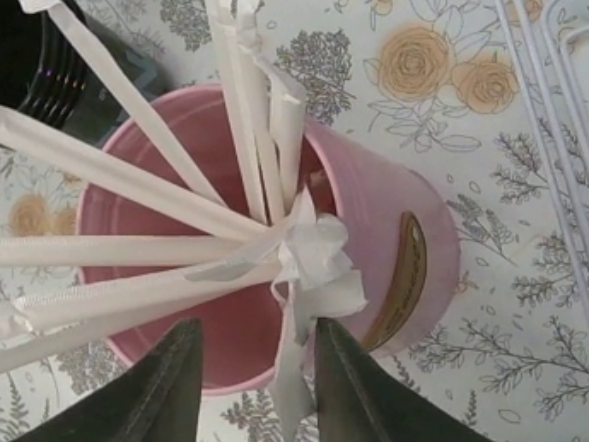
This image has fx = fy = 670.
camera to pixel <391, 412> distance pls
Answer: 0.09 m
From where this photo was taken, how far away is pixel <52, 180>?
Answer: 0.47 m
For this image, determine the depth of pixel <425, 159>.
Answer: 0.35 m
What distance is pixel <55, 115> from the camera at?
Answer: 0.33 m
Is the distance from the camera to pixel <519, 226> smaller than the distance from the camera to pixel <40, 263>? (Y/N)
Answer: N
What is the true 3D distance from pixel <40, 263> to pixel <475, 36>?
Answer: 0.24 m
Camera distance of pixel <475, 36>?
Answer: 0.34 m
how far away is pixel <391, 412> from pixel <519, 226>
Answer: 0.25 m
